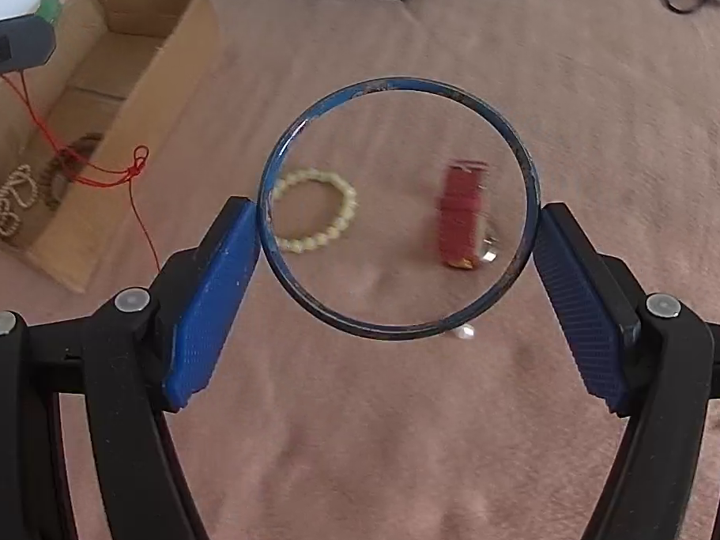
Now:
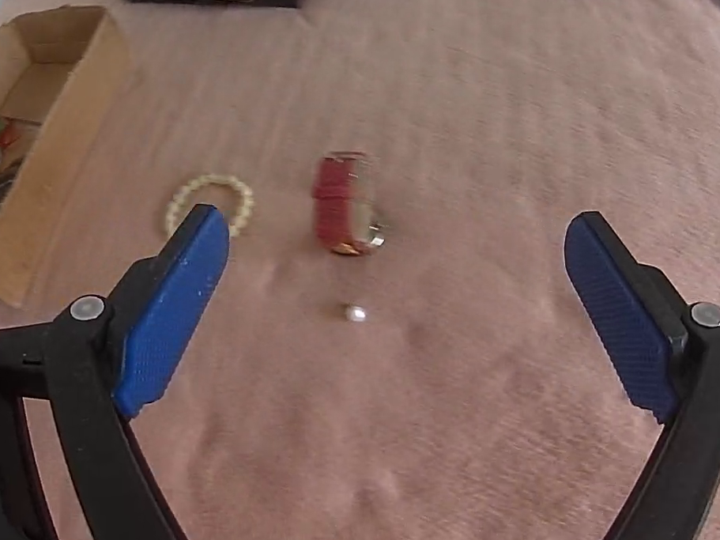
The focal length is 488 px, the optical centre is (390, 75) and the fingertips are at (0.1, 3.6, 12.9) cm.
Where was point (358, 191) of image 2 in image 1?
[483, 203]
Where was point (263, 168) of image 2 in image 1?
[367, 167]
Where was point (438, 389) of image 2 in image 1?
[539, 412]
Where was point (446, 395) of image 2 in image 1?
[547, 419]
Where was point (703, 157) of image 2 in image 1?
out of view
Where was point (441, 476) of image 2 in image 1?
[532, 501]
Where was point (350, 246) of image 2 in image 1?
[468, 260]
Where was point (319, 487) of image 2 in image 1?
[406, 508]
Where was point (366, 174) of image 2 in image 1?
[487, 185]
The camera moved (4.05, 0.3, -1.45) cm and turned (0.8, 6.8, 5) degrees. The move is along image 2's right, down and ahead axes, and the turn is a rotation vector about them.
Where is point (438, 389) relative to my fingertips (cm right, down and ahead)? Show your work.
In image 1: (539, 412)
Lens distortion: too large to triangulate
Estimated depth: about 20.8 cm
Right of the camera: about 2.4 cm
Down from the camera: about 15.8 cm
Offset = (right, down, depth) - fingertips = (2.4, 15.8, 20.8) - (0.1, 3.6, 12.9) = (2.3, 12.2, 7.9) cm
Between the fingers? no
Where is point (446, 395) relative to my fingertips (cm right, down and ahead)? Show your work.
In image 1: (547, 419)
Lens distortion: too large to triangulate
Estimated depth: about 20.6 cm
Right of the camera: about 2.8 cm
Down from the camera: about 16.1 cm
Offset = (right, down, depth) - fingertips = (2.8, 16.1, 20.6) - (0.1, 3.6, 12.9) = (2.7, 12.5, 7.7) cm
Between the fingers? no
